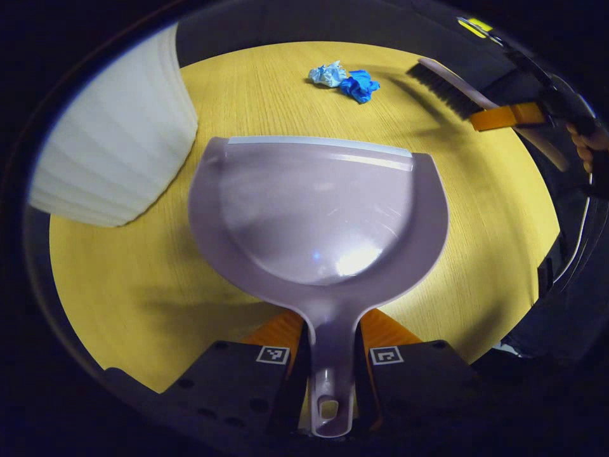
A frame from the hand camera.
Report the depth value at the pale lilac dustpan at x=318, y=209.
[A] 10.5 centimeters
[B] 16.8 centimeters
[B]

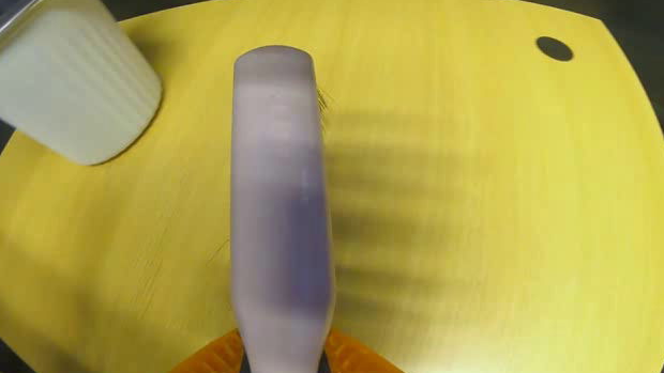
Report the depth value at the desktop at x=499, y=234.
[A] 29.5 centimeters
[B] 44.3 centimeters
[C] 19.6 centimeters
[C]

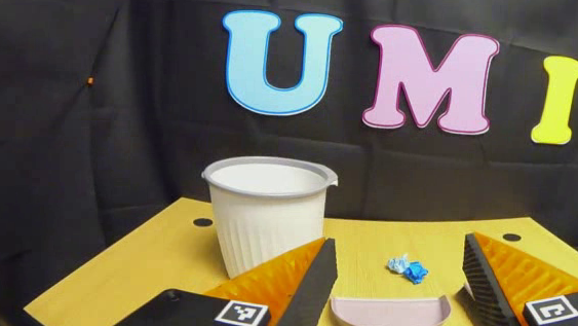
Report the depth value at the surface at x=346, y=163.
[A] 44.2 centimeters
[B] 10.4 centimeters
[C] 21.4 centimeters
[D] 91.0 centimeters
[D]

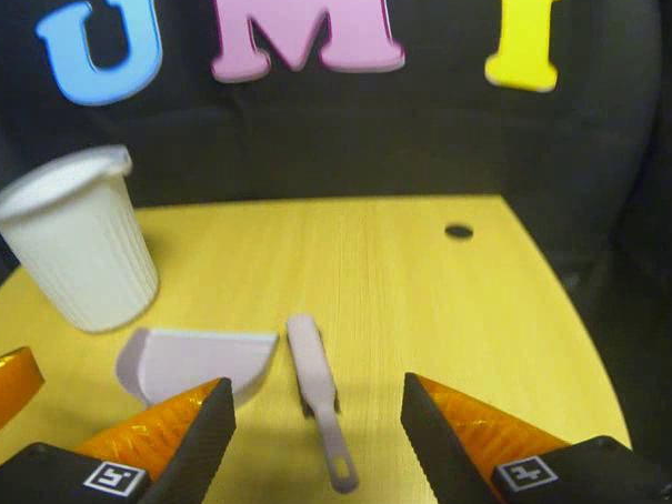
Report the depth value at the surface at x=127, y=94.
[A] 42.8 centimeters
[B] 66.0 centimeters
[A]

